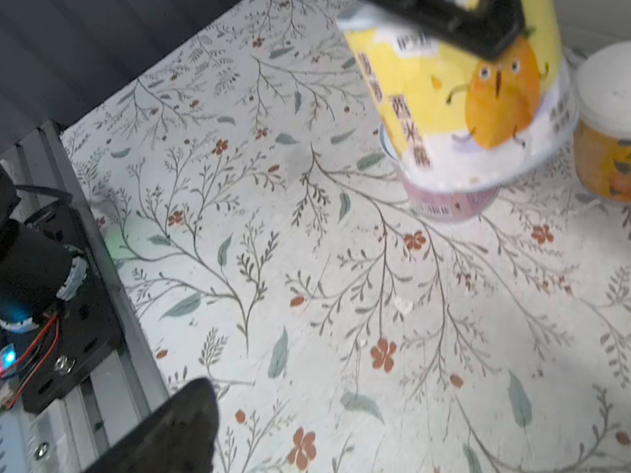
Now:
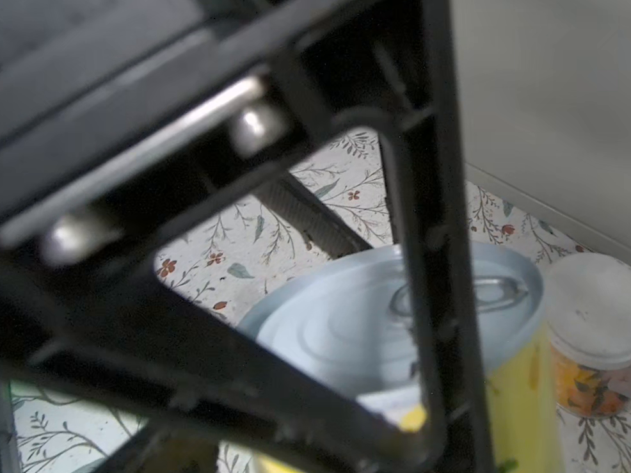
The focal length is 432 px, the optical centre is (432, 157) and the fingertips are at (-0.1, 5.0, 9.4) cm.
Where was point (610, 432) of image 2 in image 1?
out of view
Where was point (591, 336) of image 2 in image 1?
[628, 110]
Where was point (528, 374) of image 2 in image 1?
out of view
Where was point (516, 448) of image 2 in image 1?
[535, 20]
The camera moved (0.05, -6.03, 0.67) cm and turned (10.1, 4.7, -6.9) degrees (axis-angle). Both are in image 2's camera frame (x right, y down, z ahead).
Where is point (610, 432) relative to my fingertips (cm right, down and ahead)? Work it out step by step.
In image 1: out of view, so can't triangulate
Estimated depth: about 26.2 cm
Right of the camera: about 10.9 cm
Down from the camera: about 15.7 cm
From the fingertips = (right, down, depth) - fingertips = (10.9, 15.7, 26.2) - (-0.1, 5.0, 9.4) = (11.0, 10.7, 16.8) cm
If I closed now, would that point be between the fingertips? no
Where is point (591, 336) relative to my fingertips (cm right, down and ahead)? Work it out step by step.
In image 1: (628, 110)
Lens distortion: small, but non-square pixels can throw off triangulation
Estimated depth: about 23.1 cm
Right of the camera: about 8.5 cm
Down from the camera: about 9.0 cm
From the fingertips = (right, down, depth) - fingertips = (8.5, 9.0, 23.1) - (-0.1, 5.0, 9.4) = (8.6, 4.0, 13.7) cm
If I closed now, would that point be between the fingertips? no
